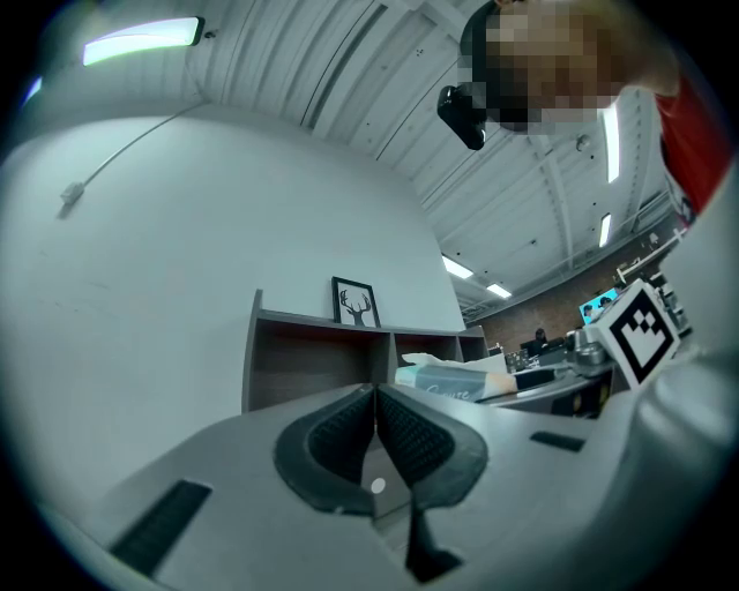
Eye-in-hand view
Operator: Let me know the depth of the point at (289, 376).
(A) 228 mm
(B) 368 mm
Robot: B
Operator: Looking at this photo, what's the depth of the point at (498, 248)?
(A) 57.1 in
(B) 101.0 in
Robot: B
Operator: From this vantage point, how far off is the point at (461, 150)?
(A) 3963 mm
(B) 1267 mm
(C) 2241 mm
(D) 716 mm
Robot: B
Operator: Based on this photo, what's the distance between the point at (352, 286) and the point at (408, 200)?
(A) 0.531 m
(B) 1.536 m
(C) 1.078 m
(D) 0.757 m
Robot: C
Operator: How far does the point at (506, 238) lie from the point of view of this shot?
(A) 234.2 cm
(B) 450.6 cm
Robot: A
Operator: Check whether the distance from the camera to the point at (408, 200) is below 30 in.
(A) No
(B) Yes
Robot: A
